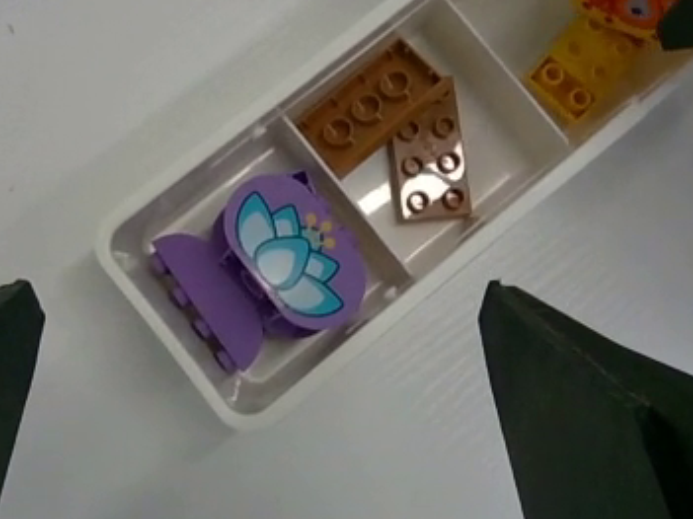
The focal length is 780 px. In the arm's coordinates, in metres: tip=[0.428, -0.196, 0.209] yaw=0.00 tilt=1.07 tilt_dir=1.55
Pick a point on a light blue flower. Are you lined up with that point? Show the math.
Light blue flower: pixel (285, 253)
Going straight down, the gripper lands at: (261, 330)
Offset right in the image ≈ 0.009 m
Offset up in the image ≈ 0.027 m
Image right, in the arm's axes = (cos(yaw), sin(yaw)) = (cos(0.00), sin(0.00)) = (1.000, 0.000)
Image up, in the arm's axes = (-sin(yaw), cos(yaw)) = (0.000, 1.000)
Move = offset right × image right + offset up × image up = 0.009 × (1.000, 0.000) + 0.027 × (0.000, 1.000) = (0.009, 0.027) m
Target = tip + move = (0.428, -0.196) + (0.009, 0.027) = (0.437, -0.169) m
Distance to move = √(0.009² + 0.027²) = 0.028 m
Lined up (within 0.02 m)? 0.028 ≥ 0.02, so no
